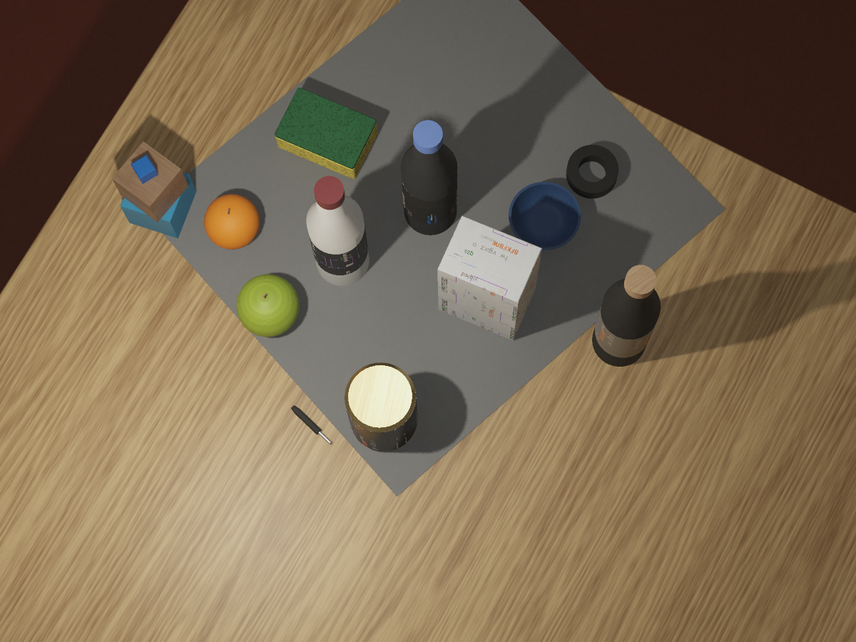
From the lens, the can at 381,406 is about 1.80 m away.
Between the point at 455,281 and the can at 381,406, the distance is 0.15 m.
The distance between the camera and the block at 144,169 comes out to 1.86 m.
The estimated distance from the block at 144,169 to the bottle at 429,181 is 0.30 m.
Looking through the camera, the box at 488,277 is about 1.80 m away.
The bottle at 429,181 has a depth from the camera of 1.82 m.
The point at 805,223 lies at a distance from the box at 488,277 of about 0.41 m.
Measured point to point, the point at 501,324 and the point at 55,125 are 1.38 m apart.
